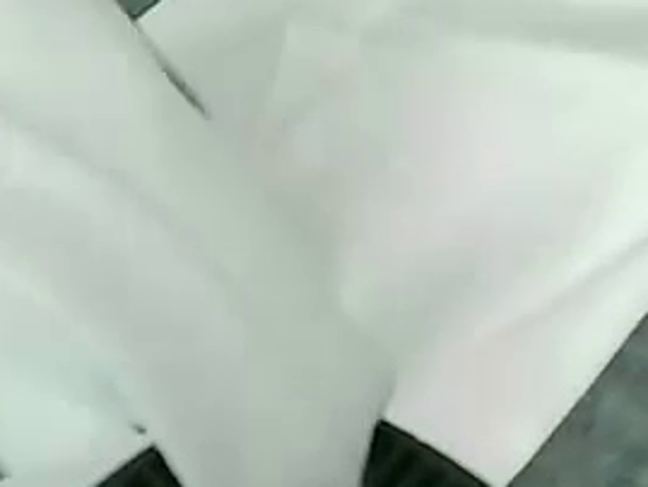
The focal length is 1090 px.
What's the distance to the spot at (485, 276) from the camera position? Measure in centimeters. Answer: 21.2 cm from the camera.
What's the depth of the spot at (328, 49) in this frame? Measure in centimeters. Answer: Estimated at 21.6 cm.
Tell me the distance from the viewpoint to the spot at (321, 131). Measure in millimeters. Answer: Estimated at 217 mm.
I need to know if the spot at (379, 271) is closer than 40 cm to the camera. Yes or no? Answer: Yes.
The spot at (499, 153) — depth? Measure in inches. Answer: Looks like 8.4 in.
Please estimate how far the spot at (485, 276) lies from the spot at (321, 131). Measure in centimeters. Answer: I get 4.3 cm.
